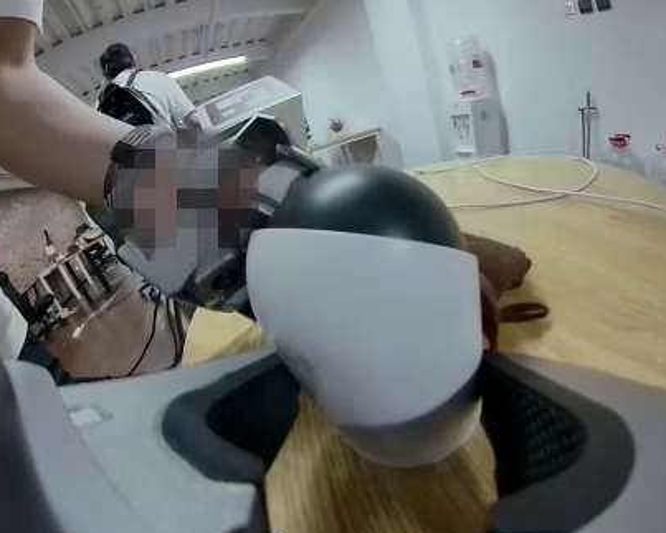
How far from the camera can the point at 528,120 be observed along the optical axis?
1.222m

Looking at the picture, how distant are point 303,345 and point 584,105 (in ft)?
6.497

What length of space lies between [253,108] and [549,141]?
1999 mm

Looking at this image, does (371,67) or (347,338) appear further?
(371,67)

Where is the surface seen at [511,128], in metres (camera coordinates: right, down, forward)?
(1.301, -1.017, 1.360)

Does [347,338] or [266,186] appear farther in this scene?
[266,186]

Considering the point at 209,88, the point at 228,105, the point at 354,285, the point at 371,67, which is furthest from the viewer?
the point at 209,88

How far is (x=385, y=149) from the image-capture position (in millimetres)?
2680

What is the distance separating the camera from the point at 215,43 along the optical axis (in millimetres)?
3068

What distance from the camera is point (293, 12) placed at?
2276mm

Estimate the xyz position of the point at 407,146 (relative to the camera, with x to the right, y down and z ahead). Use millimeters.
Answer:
(692, -1159, 2144)

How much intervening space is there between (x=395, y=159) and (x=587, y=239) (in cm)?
283.7

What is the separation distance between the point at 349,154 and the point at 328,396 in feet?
12.258

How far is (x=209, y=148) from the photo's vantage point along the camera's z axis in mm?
125

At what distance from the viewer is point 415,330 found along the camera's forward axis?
0.060 m

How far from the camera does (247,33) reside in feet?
10.002

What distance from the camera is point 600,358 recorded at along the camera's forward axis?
80mm

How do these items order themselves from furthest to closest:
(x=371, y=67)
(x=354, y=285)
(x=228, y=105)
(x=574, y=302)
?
(x=371, y=67), (x=228, y=105), (x=574, y=302), (x=354, y=285)

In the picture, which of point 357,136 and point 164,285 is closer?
point 164,285

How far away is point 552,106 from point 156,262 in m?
2.041

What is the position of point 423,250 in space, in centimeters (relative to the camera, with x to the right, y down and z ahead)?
(2.2, -0.4, 5.8)

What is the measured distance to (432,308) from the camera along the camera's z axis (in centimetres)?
6.0

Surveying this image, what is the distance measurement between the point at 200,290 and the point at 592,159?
2038mm
